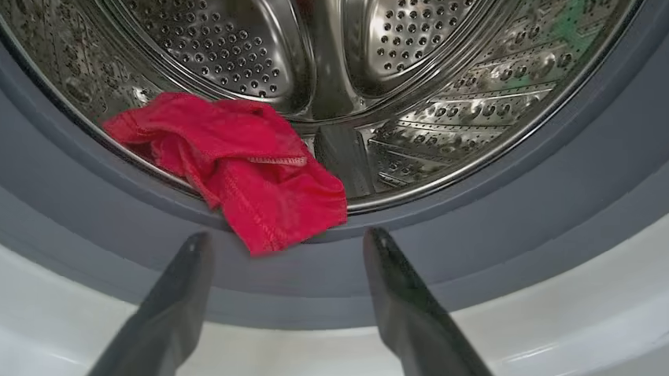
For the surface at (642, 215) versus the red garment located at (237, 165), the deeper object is the red garment located at (237, 165).
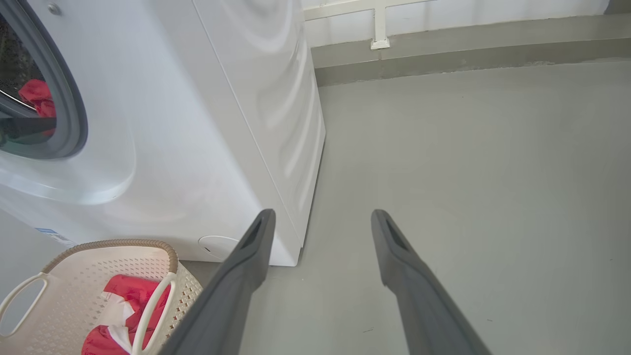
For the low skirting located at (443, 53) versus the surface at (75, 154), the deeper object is the low skirting located at (443, 53).
